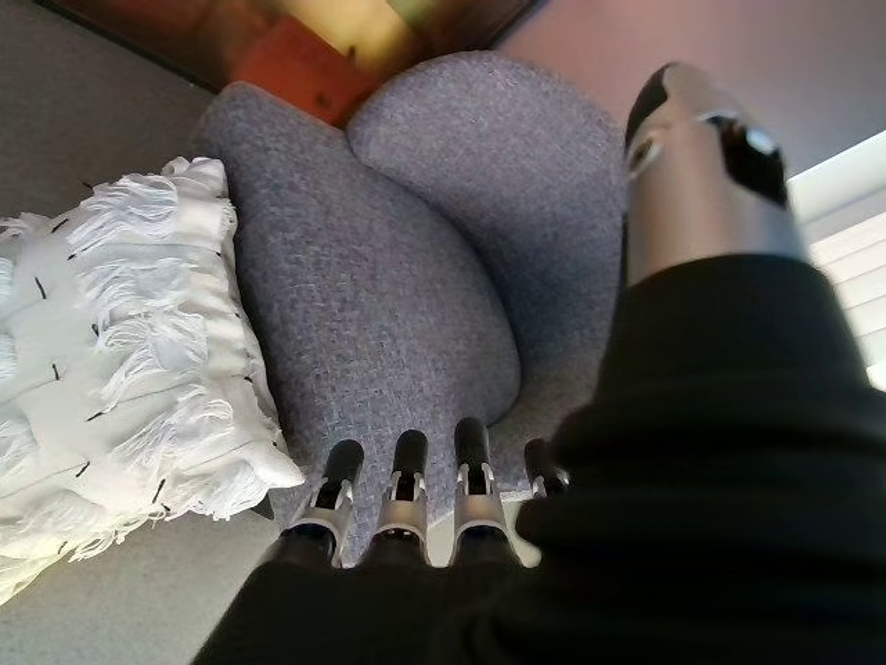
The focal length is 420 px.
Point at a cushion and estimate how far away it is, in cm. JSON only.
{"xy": [118, 360], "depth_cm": 36.7}
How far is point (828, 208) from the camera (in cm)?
105.7
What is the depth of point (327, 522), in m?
0.093
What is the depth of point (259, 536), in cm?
69.4
